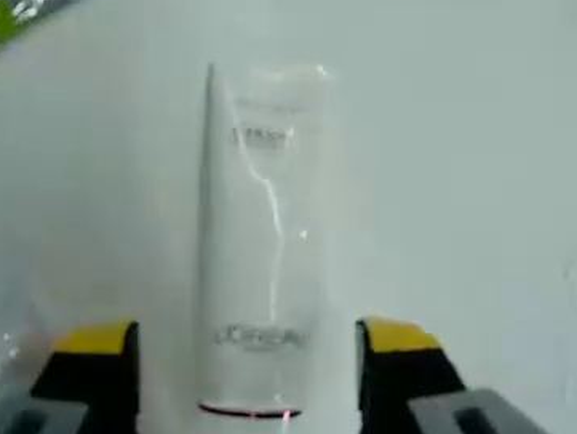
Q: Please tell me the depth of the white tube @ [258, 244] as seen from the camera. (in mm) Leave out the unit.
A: 147
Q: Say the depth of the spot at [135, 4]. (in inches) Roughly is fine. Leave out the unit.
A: 6
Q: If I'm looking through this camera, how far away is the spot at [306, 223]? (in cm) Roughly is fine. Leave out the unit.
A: 15
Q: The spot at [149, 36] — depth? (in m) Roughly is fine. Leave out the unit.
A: 0.14
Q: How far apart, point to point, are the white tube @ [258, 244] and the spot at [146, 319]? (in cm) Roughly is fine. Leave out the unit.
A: 6
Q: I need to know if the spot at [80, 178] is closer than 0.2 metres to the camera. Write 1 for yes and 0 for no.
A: 1
